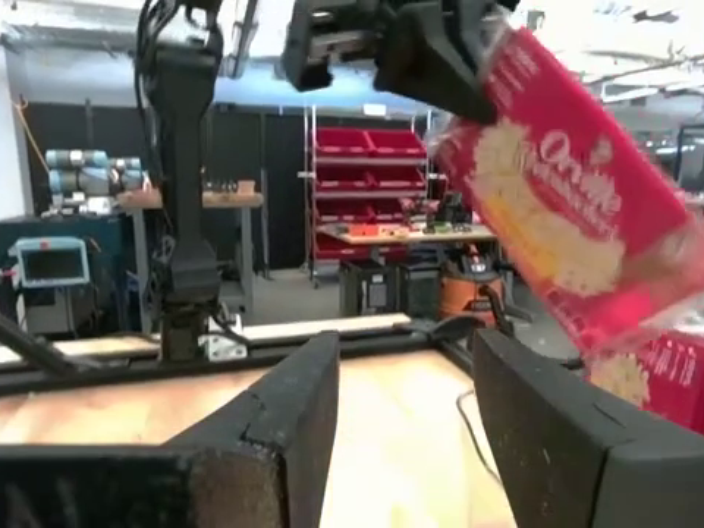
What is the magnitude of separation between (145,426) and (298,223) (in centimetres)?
413.0

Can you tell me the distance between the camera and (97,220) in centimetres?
240.6

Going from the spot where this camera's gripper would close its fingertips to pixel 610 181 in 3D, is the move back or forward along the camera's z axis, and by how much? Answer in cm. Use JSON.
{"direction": "forward", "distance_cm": 12.6}

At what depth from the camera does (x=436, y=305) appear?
315.7 centimetres

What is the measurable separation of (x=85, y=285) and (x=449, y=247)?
2287 millimetres

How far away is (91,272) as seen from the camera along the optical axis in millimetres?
2482

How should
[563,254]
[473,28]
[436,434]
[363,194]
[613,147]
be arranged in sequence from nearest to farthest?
[613,147], [563,254], [473,28], [436,434], [363,194]

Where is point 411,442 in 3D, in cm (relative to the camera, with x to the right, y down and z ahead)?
(5.9, 17.7, 46.9)

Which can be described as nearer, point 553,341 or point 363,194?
point 553,341

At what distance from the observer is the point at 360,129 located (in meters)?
4.406

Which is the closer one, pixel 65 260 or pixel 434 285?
pixel 65 260

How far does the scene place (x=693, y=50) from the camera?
461.9 centimetres

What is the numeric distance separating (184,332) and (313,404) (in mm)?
587

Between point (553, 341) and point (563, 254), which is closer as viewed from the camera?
point (563, 254)

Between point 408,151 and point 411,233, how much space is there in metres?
1.443

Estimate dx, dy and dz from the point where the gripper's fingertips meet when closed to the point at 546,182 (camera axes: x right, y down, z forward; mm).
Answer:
(96, -64, 154)

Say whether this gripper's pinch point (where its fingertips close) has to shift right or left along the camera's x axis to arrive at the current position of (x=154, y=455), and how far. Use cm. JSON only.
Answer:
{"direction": "left", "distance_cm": 2.7}

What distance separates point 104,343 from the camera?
0.714 meters

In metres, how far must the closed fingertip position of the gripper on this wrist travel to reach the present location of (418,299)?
2.993

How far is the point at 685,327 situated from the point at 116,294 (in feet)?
9.212

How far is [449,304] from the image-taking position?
3176 mm

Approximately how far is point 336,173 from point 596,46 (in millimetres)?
2822

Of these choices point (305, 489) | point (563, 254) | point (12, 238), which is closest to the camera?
point (305, 489)

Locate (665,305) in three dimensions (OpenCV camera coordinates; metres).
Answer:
(0.148, 0.020, 0.220)

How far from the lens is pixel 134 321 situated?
272.9cm

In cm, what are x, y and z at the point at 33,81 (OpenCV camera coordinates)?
(-305.6, -175.0, 455.5)

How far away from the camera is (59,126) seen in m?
3.966
